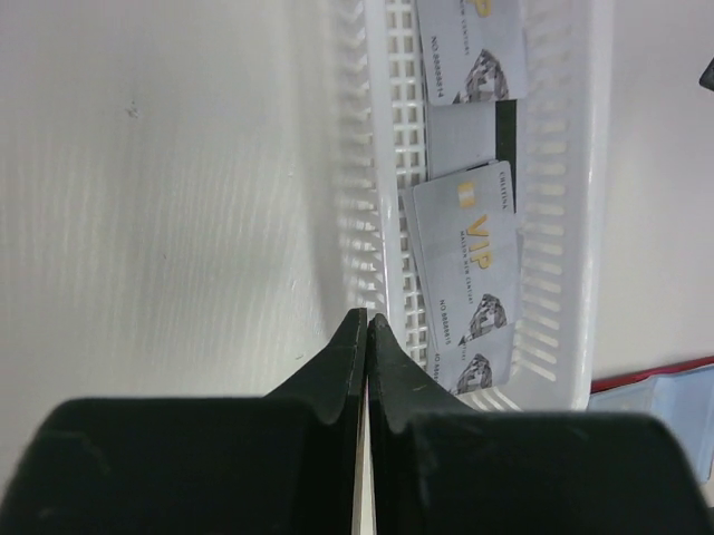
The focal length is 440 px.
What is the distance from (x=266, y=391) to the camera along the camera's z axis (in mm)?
194

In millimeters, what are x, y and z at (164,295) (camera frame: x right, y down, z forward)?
(-79, 11, 173)

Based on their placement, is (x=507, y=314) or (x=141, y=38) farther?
(x=507, y=314)

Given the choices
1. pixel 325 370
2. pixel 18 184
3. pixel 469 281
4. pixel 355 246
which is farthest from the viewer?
pixel 469 281

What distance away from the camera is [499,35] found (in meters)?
0.195

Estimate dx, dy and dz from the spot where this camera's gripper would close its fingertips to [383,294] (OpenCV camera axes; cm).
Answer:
(0.8, -0.7, 5.2)

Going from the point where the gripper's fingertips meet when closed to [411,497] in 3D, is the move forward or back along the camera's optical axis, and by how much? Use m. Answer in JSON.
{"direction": "back", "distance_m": 0.111}

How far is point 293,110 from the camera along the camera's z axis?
0.176 m

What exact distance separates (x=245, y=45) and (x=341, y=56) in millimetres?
38

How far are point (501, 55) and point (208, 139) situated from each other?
5.33 inches

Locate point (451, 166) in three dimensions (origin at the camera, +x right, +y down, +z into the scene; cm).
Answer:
(4.1, -4.7, 20.1)

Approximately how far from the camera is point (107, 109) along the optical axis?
0.506ft

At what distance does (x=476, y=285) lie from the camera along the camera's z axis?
0.226 metres

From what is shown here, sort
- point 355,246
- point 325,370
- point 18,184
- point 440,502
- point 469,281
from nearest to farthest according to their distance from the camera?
1. point 440,502
2. point 325,370
3. point 18,184
4. point 355,246
5. point 469,281

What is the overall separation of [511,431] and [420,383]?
0.055 metres

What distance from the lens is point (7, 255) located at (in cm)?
15.2

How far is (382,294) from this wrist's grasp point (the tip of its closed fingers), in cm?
5.4

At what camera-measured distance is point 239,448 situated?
32mm

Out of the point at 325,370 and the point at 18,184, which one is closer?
the point at 325,370

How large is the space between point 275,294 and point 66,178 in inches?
3.45

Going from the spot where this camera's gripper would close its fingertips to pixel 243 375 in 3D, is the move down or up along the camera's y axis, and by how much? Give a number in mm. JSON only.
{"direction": "down", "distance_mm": 27}

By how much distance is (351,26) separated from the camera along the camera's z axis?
6.94 inches

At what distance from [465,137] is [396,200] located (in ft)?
0.146

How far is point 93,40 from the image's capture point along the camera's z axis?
149mm

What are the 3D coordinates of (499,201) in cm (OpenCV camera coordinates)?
(6.8, -3.3, 21.7)

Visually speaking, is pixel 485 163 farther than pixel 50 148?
Yes

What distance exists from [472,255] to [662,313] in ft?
0.524
